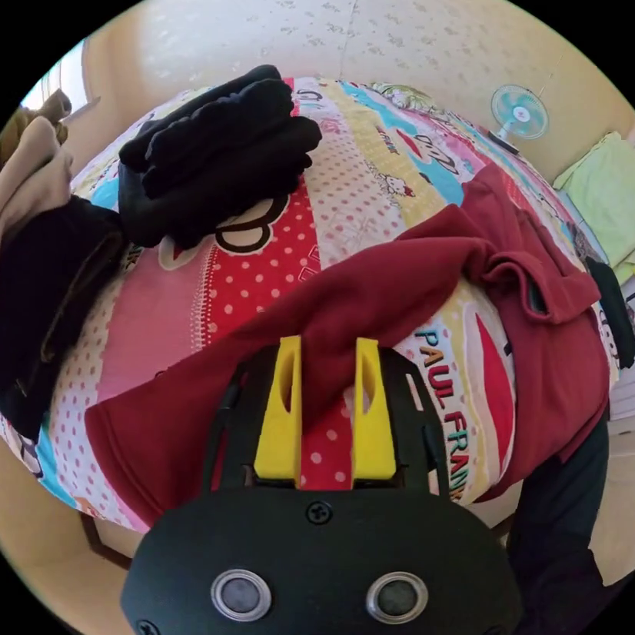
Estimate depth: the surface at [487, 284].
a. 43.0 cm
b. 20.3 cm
b.
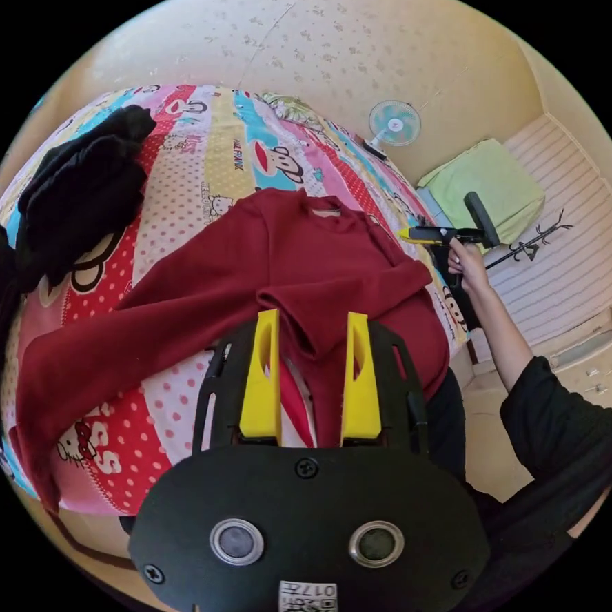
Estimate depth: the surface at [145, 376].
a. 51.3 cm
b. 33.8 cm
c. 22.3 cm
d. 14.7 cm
d.
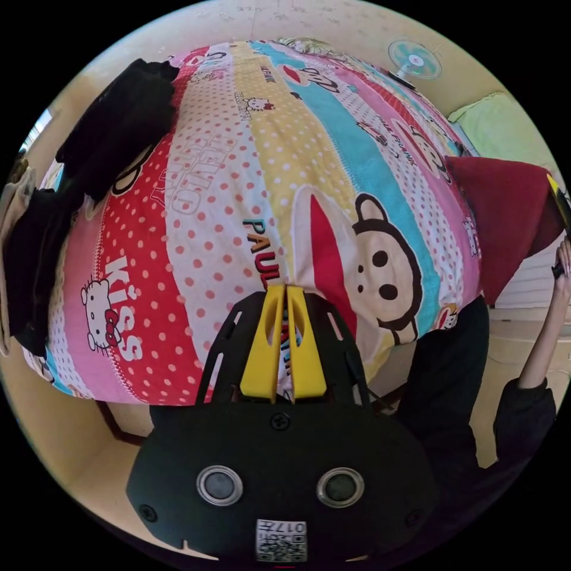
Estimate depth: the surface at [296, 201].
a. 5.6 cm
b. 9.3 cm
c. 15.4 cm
c.
